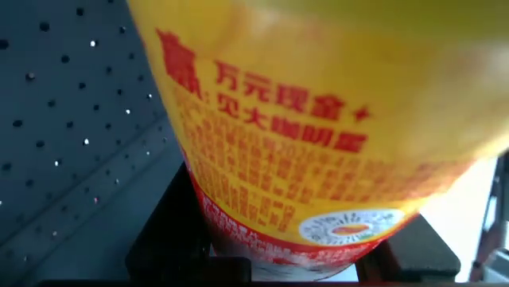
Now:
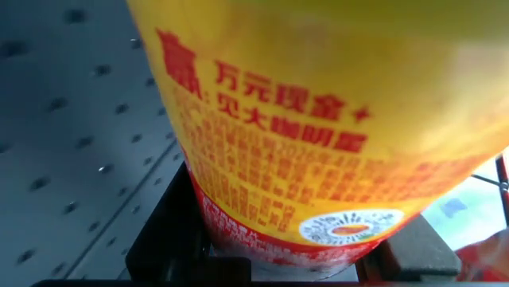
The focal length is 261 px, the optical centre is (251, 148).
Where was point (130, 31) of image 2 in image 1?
hidden
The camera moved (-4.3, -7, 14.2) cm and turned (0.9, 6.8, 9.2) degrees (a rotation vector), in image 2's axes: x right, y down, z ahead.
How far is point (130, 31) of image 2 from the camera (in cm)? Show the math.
Match in image 1: hidden, so can't triangulate
Depth by eye ~ 13.6 cm
